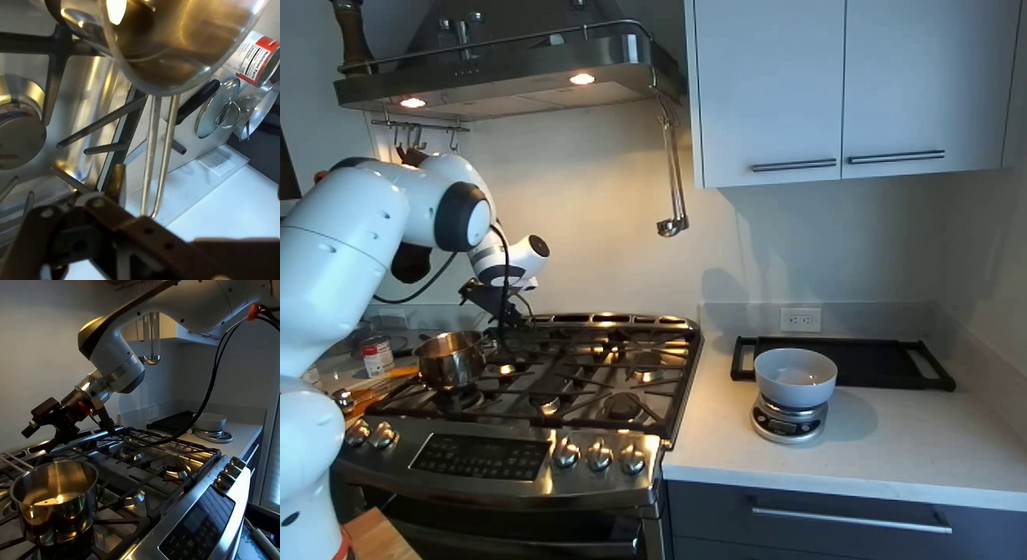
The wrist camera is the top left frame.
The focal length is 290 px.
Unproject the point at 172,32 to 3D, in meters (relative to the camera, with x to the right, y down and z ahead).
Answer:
(0.027, -0.088, 0.233)

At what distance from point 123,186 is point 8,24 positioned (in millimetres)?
199

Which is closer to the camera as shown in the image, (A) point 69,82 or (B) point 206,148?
(A) point 69,82

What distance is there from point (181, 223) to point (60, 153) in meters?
0.335

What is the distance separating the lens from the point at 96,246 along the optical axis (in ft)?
0.383

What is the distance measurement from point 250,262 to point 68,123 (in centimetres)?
31.7

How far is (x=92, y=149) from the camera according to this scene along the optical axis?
1.106ft

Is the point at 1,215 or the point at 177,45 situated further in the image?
the point at 1,215

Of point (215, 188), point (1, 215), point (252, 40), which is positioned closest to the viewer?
point (1, 215)

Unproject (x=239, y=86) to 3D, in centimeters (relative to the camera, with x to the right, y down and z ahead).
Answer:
(24.3, -13.2, 69.2)

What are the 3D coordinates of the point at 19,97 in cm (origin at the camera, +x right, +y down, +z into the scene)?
(-12.4, -4.3, 29.7)

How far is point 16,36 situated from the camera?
197 mm

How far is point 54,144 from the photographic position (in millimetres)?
374

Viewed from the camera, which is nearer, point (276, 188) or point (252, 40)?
point (252, 40)

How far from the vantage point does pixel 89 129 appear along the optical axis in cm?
31.3

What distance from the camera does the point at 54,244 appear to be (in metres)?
0.097

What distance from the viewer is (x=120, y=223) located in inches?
3.86

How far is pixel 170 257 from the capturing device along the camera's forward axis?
7.9 cm

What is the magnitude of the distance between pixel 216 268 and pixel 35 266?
51 mm

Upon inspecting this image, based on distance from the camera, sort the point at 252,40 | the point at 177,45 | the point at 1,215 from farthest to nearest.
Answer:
1. the point at 252,40
2. the point at 1,215
3. the point at 177,45

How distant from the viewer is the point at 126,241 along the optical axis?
0.090 m

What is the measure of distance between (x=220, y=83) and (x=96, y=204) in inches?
20.66

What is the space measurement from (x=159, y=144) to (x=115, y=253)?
472 mm
